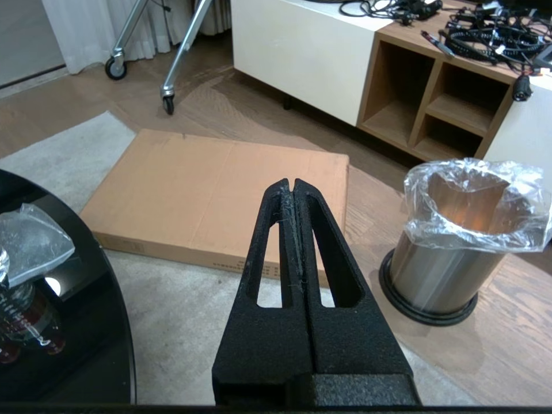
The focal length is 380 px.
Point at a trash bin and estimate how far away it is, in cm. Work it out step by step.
Position in the image: (482, 216)
Opposite edges: (447, 324), (492, 162)
Span in the image = sqrt((492 - 447)^2 + (324 - 162)^2) = 168 px
True span: about 37.5 cm
Depth = focal length * true span / span in the image = 380 * 37.5 / 168 = 84.8 cm
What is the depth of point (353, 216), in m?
1.117
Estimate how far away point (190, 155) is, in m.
1.194
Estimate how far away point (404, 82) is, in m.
1.216
